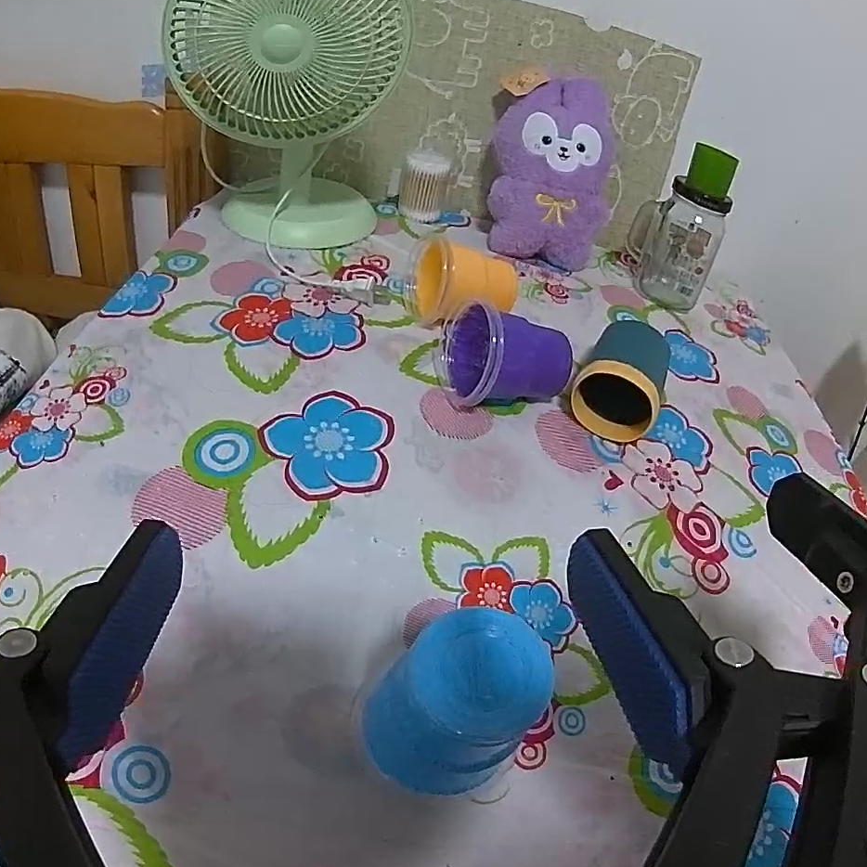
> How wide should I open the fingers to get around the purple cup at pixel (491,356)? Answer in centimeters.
6.3 cm
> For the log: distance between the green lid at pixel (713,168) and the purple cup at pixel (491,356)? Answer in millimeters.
370 mm
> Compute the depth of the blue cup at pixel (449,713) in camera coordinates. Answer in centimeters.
16.2 cm
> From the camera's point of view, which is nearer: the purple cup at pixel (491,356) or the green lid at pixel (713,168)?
the purple cup
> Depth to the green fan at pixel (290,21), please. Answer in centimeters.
40.0 cm
